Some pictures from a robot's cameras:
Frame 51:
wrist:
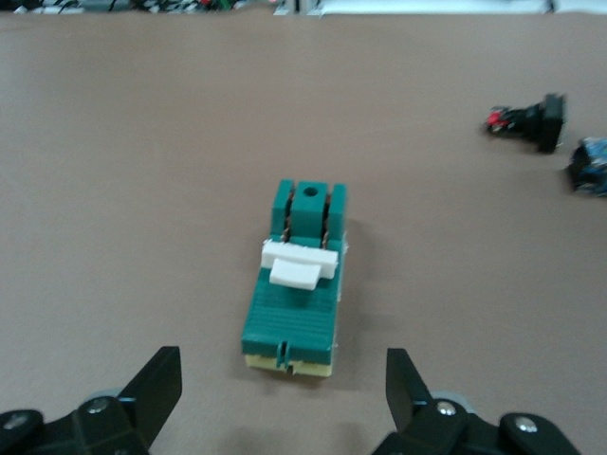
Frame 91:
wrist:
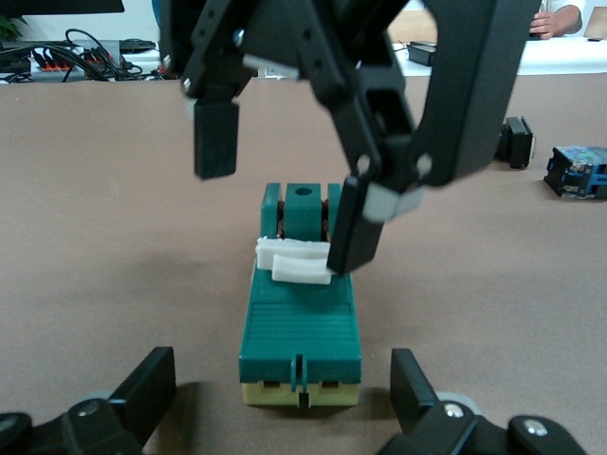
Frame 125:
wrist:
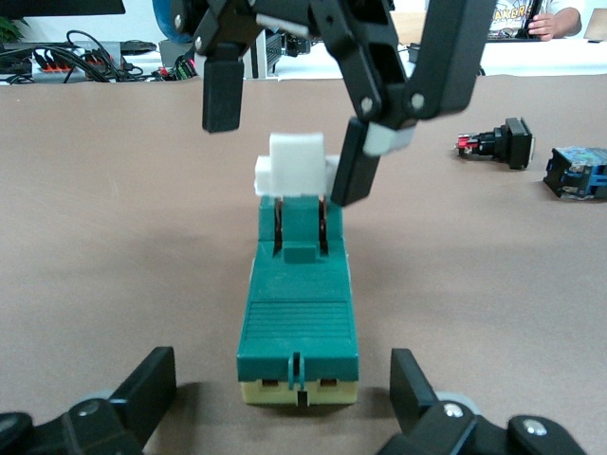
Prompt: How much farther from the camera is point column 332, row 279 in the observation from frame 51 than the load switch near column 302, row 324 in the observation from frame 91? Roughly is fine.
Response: 5cm

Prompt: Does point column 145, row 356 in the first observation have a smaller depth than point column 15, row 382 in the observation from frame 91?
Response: nope

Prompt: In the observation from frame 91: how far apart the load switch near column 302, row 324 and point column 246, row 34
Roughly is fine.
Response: about 11cm

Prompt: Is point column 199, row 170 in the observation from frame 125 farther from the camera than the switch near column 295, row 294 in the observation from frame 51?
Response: yep

